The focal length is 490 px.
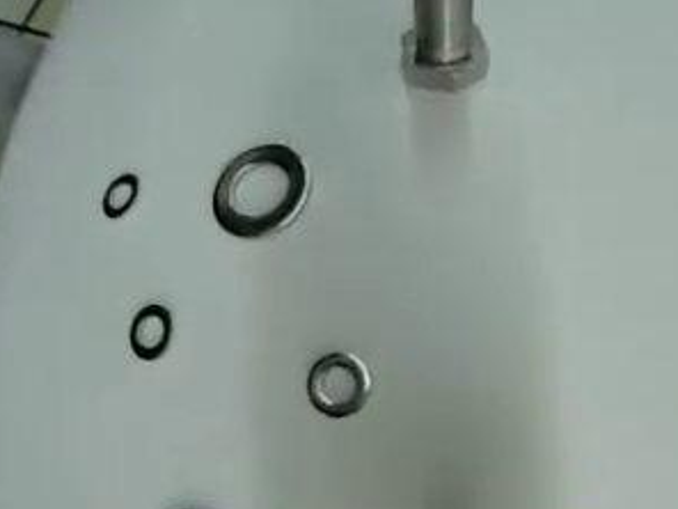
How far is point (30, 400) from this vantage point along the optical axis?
0.163 meters

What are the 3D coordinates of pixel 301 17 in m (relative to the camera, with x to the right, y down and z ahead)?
(-0.021, -0.106, 0.198)

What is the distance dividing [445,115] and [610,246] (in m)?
0.072

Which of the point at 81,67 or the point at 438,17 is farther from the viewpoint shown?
the point at 81,67

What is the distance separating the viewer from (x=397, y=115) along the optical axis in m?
0.168

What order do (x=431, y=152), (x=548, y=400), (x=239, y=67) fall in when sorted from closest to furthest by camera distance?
1. (x=548, y=400)
2. (x=431, y=152)
3. (x=239, y=67)

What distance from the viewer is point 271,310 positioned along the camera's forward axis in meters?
0.151

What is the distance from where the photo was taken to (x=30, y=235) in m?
0.191

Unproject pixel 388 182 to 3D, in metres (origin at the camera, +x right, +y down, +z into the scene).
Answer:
(0.015, -0.024, 0.159)

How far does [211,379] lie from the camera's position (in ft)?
0.485

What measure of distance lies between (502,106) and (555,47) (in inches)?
1.63

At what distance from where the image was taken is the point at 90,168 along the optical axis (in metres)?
0.194

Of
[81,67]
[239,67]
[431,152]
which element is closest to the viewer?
[431,152]

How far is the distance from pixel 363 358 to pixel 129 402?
0.083 meters

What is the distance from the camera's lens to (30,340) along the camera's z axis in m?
0.172

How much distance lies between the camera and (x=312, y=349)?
5.67 inches

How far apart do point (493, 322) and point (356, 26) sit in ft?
0.440

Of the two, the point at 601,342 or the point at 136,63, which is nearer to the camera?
the point at 601,342

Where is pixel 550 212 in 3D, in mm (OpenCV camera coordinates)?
(66, -15, 144)

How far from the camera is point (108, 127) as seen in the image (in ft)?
0.657

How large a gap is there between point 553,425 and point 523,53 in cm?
13.8

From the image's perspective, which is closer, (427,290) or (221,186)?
(427,290)

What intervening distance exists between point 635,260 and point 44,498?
0.230 metres
